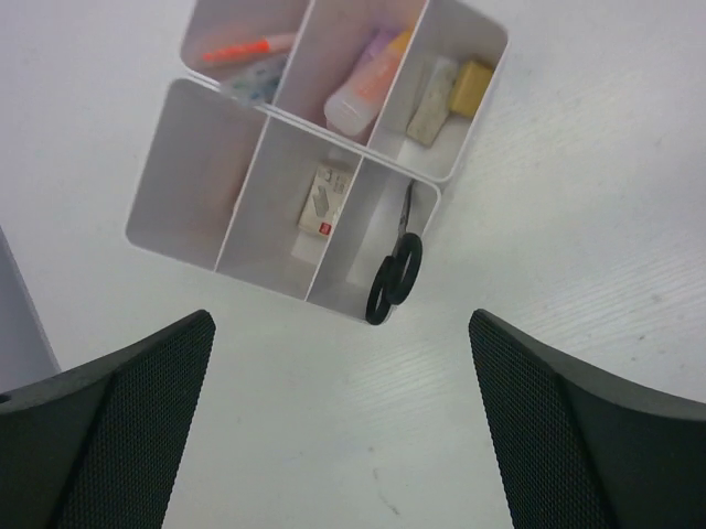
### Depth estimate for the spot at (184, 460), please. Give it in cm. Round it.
40 cm

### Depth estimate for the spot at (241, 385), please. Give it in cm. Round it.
37 cm

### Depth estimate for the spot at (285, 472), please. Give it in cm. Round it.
37 cm

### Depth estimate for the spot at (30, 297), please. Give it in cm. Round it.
42 cm

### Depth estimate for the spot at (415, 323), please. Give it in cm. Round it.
33 cm

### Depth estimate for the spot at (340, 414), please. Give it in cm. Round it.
36 cm

